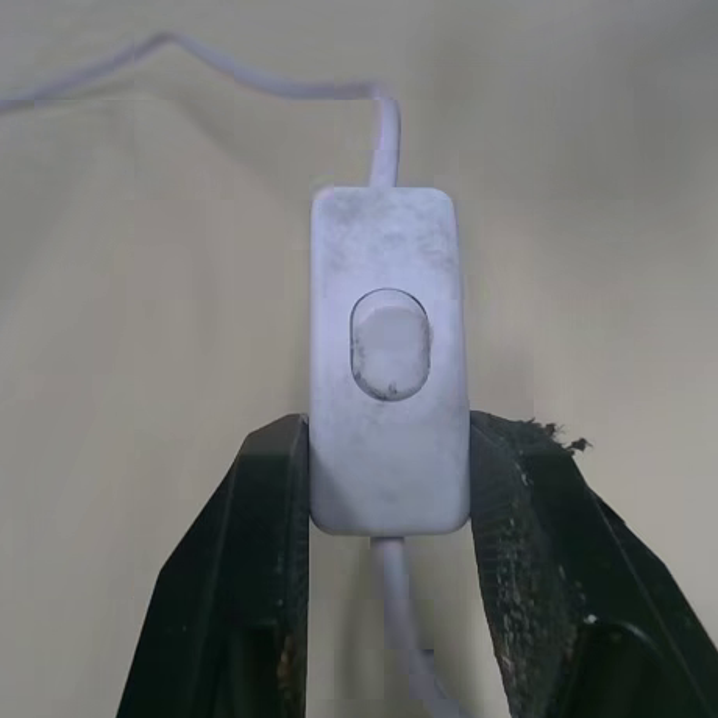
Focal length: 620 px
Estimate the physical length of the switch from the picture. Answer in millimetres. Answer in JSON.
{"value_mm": 56}

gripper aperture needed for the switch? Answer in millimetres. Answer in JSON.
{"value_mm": 23}

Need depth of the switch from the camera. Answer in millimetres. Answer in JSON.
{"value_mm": 93}

